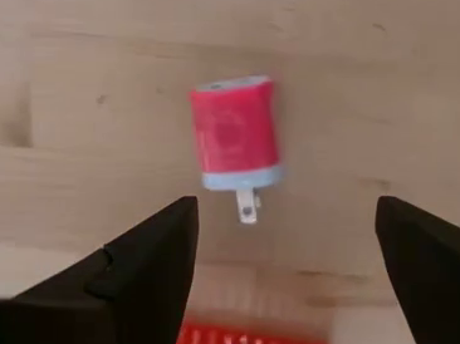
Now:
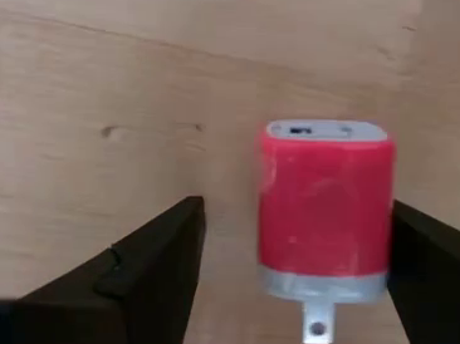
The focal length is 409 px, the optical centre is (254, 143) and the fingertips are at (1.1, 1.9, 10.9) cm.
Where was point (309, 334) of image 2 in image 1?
[243, 215]
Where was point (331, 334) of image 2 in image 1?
[255, 213]
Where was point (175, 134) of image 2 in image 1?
[145, 97]
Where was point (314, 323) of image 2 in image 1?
[245, 206]
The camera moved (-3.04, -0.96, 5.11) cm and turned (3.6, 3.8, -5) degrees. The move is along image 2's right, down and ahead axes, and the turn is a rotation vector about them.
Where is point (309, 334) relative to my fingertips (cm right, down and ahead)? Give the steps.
Match in image 1: (243, 215)
Lens distortion: small
Corrected for the turn = (243, 215) rotated by (-3.6, -3.8, 5) degrees = (208, 240)
Disparity in x = 208 − 309 = -101 px
Pixels from centre = 208 − 254 = -46 px
Depth = (focal length × move right − pixels from centre × move ahead) ÷ disparity = (409 × (-3.04) − (-46) × 5.11) ÷ (-101) = (-1243.36 − (-235.06)) ÷ (-101) = -1008.3 ÷ (-101) = 10.0 cm
Right of the camera = (x − centre x) × depth ÷ focal length = (309 − 254) × 10.0 ÷ 409 = 1.3 cm
Down from the camera = (y − centre y) × depth ÷ focal length = (334 − 143) × 10.0 ÷ 409 = 4.7 cm
Offset = (right, down, depth) − fingertips = (1.3, 4.7, 10.0) − (1.1, 1.9, 10.9) = (0.2, 2.8, -0.9) cm
Would the fingertips close on that exact spot? no
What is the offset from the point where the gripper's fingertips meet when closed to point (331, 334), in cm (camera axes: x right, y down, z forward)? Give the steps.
Match in image 1: (255, 213)
Lens distortion: small
Corrected for the turn = (255, 213) rotated by (-3.6, -3.8, 5) degrees = (220, 239)
Disparity in x = 220 − 331 = -111 px
Pixels from centre = 220 − 254 = -34 px
Depth = (focal length × move right − pixels from centre × move ahead) ÷ disparity = (409 × (-3.04) − (-34) × 5.11) ÷ (-111) = (-1243.36 − (-173.74)) ÷ (-111) = -1069.62 ÷ (-111) = 9.6 cm
Right of the camera = (x − centre x) × depth ÷ focal length = (331 − 254) × 9.6 ÷ 409 = 1.8 cm
Down from the camera = (y − centre y) × depth ÷ focal length = (334 − 143) × 9.6 ÷ 409 = 4.5 cm
Offset = (right, down, depth) − fingertips = (1.8, 4.5, 9.6) − (1.1, 1.9, 10.9) = (0.7, 2.6, -1.3) cm
Would the fingertips close on that exact spot? no
